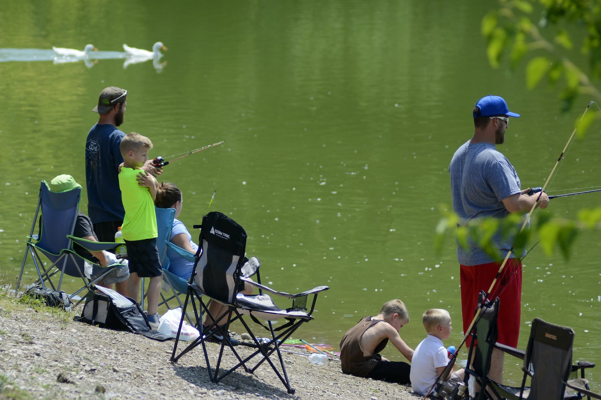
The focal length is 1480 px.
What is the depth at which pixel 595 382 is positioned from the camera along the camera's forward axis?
391 inches

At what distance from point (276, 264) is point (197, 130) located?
12.6m

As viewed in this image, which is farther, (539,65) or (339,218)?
(339,218)

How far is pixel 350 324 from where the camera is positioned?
11.9 meters

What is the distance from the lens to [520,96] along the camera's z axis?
105 feet

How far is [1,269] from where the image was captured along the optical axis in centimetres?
1359

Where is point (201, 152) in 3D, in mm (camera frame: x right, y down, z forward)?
(-1609, -769, 23969)

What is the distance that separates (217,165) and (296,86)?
13.7 metres

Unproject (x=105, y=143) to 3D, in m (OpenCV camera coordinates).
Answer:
(-1.33, -0.38, 10.09)

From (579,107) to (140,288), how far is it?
21319 millimetres

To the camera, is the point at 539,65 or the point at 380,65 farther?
the point at 380,65

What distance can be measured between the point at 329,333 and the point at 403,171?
10.1 m

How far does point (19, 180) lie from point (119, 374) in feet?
43.6

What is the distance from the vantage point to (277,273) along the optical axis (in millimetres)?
14086

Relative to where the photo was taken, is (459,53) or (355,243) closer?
(355,243)

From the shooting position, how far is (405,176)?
21.0 meters

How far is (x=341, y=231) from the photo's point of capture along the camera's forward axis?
54.3 ft

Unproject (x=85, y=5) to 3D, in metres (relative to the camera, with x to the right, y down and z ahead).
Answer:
(-10.56, -9.59, 72.69)

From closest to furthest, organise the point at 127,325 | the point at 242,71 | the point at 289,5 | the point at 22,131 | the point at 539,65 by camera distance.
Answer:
the point at 539,65, the point at 127,325, the point at 22,131, the point at 242,71, the point at 289,5

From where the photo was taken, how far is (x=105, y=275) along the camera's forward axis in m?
10.0

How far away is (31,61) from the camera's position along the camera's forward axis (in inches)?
1775

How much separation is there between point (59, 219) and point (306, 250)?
5728mm

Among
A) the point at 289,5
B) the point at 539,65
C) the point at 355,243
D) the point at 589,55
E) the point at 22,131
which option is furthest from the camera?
the point at 289,5
